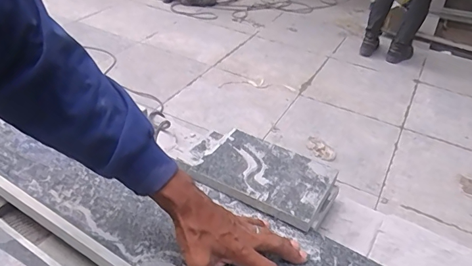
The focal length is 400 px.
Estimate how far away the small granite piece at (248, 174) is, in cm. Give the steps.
Edge pixels: (179, 160), (319, 224)
Physical span: about 25.1 cm
Apparent span = sqrt((319 - 179)^2 + (224 - 160)^2) = 154 px
Depth = focal length * physical span / apparent span = 400 * 25.1 / 154 = 65.2 cm
